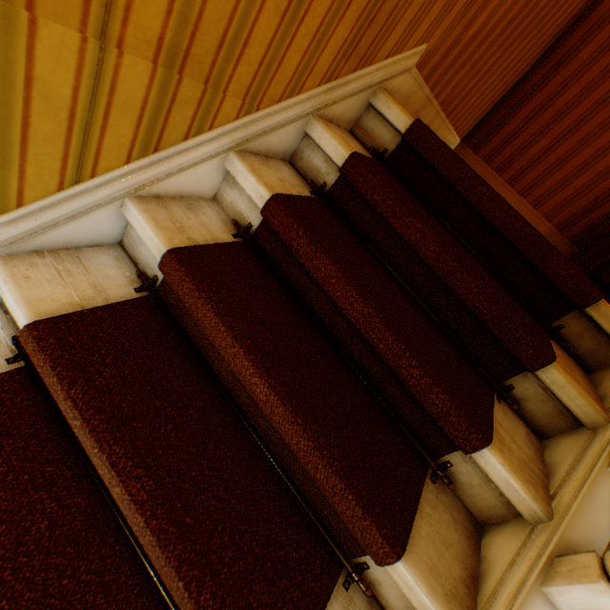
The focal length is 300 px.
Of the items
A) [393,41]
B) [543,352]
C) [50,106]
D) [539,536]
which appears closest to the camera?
[50,106]

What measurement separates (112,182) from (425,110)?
6.39 feet

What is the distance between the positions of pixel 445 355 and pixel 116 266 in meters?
1.23

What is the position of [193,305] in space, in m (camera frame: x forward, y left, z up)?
(0.94, 0.35, 0.00)

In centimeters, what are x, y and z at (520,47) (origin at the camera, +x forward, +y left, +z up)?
(222, -157, 188)

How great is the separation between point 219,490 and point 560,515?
38.4 inches

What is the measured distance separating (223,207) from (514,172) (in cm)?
305

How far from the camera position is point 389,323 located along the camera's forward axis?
1.00 meters

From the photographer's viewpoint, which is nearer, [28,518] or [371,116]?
[28,518]

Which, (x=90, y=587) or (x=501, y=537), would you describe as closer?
(x=90, y=587)

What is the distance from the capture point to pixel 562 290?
1260mm

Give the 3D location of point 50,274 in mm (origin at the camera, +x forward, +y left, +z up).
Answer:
(939, 785, 95)

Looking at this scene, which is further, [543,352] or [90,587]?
[543,352]

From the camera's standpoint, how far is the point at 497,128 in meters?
2.96

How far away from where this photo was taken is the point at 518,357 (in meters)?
1.11

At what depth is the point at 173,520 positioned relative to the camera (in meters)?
0.73

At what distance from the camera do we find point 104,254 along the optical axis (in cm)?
110

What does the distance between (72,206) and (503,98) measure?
3.63m

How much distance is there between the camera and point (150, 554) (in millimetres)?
721

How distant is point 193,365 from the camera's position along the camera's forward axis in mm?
1022

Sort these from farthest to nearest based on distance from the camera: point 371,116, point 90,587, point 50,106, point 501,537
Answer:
1. point 371,116
2. point 501,537
3. point 90,587
4. point 50,106

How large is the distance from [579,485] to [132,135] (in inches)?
65.6

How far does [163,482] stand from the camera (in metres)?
0.77
